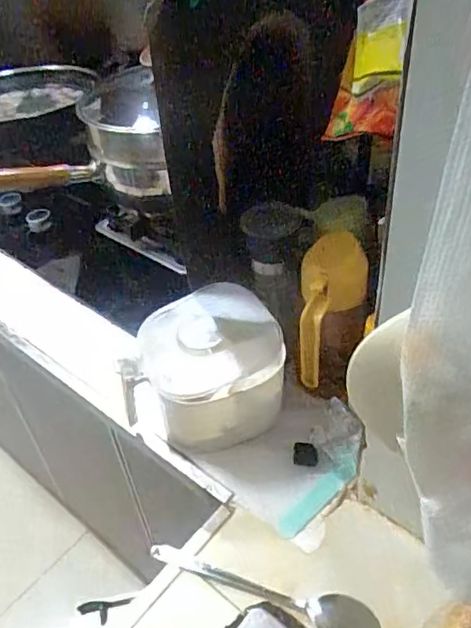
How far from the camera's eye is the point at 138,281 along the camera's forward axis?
1.001 m

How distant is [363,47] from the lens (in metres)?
0.472

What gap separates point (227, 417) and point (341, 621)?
0.195 metres

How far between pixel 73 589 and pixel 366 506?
986mm

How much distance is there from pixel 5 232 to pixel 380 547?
31.39 inches

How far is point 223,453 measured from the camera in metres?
0.600

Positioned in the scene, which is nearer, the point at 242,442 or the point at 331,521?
the point at 331,521

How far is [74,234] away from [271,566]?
646mm

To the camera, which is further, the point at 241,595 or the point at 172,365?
the point at 172,365

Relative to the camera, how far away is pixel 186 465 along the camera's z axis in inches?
23.17

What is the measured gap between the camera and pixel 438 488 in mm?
259

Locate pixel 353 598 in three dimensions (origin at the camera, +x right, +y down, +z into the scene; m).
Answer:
(0.096, 0.232, 0.472)

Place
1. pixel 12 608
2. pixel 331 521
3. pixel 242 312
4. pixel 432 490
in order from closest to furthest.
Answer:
1. pixel 432 490
2. pixel 331 521
3. pixel 242 312
4. pixel 12 608

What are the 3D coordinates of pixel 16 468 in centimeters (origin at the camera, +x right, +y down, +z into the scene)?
(-61.6, 43.1, 160.1)

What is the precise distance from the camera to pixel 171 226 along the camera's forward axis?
2.867ft

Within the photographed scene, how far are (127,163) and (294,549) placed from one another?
0.541 metres

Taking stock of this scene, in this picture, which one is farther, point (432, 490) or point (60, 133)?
point (60, 133)

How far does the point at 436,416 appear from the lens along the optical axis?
237mm

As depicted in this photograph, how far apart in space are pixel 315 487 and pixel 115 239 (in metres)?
0.554

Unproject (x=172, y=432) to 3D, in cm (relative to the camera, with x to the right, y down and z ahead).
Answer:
(-6.6, 12.3, 59.2)

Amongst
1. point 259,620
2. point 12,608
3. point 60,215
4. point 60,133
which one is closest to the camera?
point 259,620

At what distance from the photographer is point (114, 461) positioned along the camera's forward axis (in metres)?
1.262

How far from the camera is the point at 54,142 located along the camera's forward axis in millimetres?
849
